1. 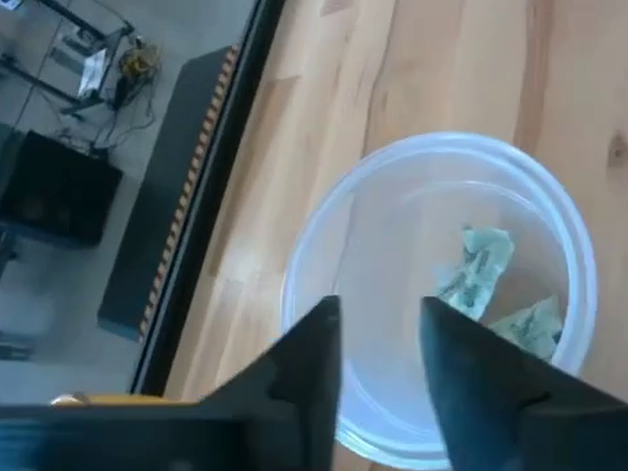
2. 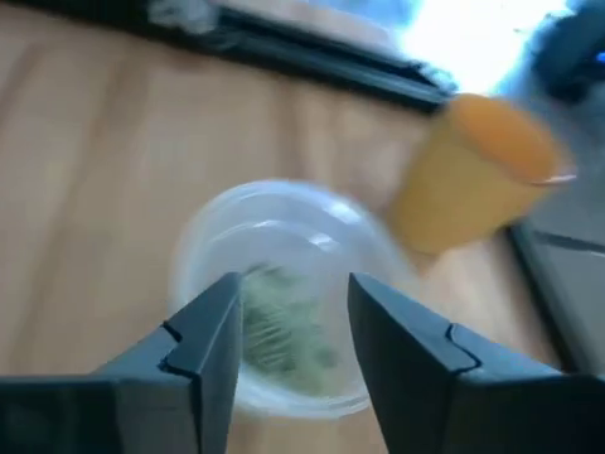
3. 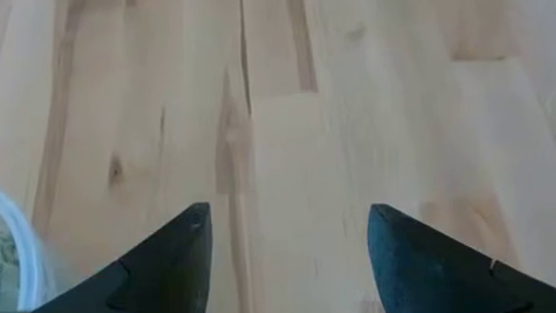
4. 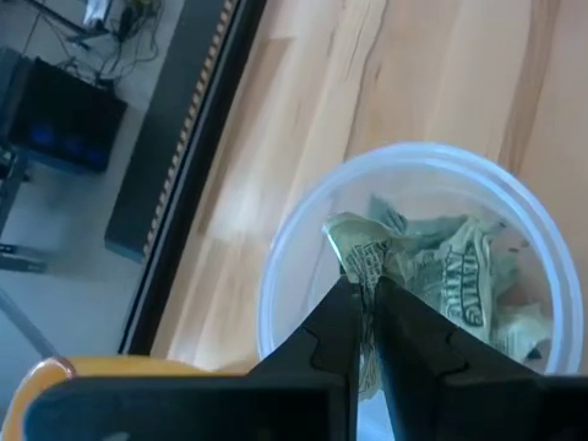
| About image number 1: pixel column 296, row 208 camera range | 1.0 ft. |
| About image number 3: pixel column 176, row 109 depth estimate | 0.9 ft. |
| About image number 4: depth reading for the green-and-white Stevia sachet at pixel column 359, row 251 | 0.4 ft. |
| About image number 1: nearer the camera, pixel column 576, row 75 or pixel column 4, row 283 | Pixel column 576, row 75. |
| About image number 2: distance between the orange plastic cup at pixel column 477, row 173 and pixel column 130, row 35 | 1.0 ft. |
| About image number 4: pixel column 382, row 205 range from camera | 0.5 ft. |
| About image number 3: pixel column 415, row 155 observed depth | 0.9 ft. |
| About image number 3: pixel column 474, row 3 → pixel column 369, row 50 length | 0.3 ft. |
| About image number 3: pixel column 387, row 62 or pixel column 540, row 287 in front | Pixel column 540, row 287. |
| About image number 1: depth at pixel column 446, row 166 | 0.5 ft. |
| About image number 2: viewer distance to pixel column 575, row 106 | 9.8 ft. |
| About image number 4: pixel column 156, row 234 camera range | 1.1 ft. |
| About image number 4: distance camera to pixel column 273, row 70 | 1.1 ft. |
